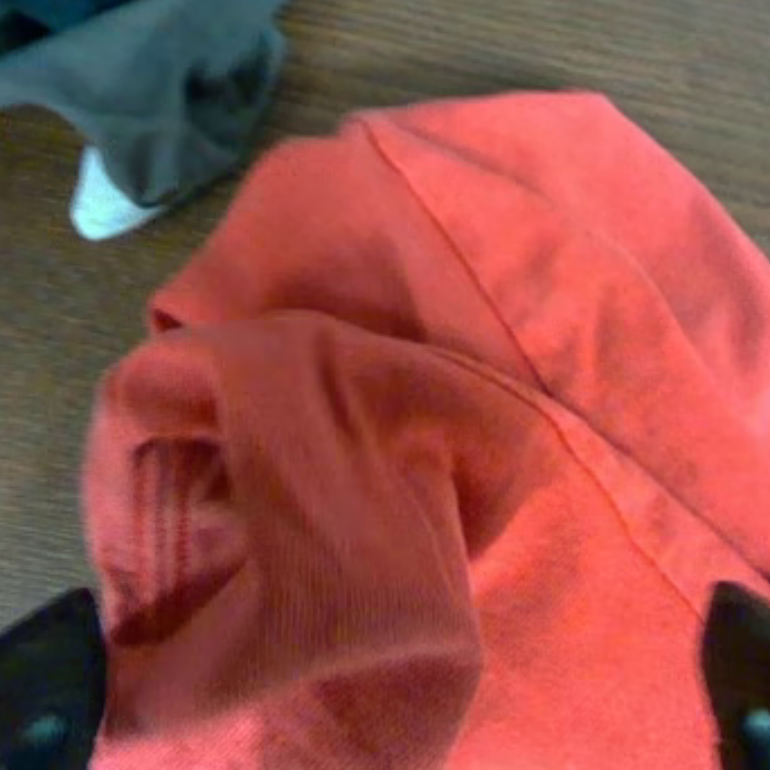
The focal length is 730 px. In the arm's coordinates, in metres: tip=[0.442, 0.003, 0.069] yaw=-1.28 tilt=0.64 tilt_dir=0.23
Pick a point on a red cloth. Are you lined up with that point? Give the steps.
Red cloth: at (476, 422)
Spot straight below the gripper: (398, 611)
Error right in the picture ≈ 0.014 m
Error up in the picture ≈ 0.030 m
Picture right, in the arm's axes = (cos(yaw), sin(yaw)) = (cos(-1.28), sin(-1.28)) = (0.287, -0.958)
Picture up, in the arm's axes = (-sin(yaw), cos(yaw)) = (0.958, 0.287)
Move = error right · picture right + error up · picture up = 0.014 · (0.287, -0.958) + 0.030 · (0.958, 0.287) = (0.033, -0.005) m
Target = tip + move = (0.442, 0.003) + (0.033, -0.005) = (0.475, -0.002) m
Distance to move = √(0.033² + (-0.005)²) = 0.033 m
Lined up (within 0.02 m)? 0.033 ≥ 0.02, so no
